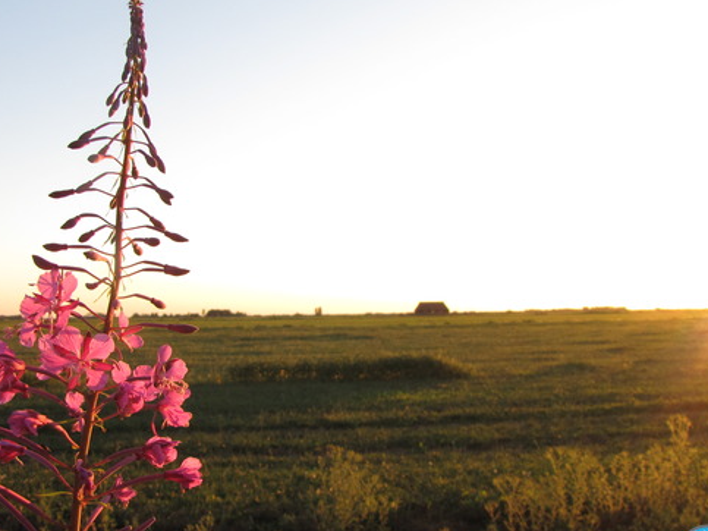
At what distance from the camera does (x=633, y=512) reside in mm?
7385

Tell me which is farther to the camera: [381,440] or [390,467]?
[381,440]

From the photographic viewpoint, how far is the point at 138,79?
7.56 ft

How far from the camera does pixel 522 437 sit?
1301 cm

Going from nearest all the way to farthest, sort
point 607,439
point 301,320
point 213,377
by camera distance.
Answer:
point 607,439 → point 213,377 → point 301,320

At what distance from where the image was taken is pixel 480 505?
26.2ft

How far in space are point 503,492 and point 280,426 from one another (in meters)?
7.14

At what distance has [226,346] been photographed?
3553 cm

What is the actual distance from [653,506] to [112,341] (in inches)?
273

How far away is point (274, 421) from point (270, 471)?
4358mm

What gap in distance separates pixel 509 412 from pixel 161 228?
14.3m

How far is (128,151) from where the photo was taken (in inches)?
83.2

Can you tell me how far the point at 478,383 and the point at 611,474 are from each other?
11460 millimetres

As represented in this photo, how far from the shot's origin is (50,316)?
1916 mm

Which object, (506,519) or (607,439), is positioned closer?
(506,519)

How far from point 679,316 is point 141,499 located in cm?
7244

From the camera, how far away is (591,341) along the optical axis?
36.1m

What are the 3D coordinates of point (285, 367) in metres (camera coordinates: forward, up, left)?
(21.86, -3.25, 2.19)

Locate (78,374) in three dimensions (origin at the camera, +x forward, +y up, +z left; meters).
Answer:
(1.81, -0.29, 0.73)

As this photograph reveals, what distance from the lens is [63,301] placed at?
6.30ft

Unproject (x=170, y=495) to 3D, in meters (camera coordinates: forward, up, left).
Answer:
(8.76, -2.95, 2.35)

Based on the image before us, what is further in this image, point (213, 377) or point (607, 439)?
point (213, 377)

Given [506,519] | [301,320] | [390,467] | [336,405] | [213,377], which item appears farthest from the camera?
[301,320]
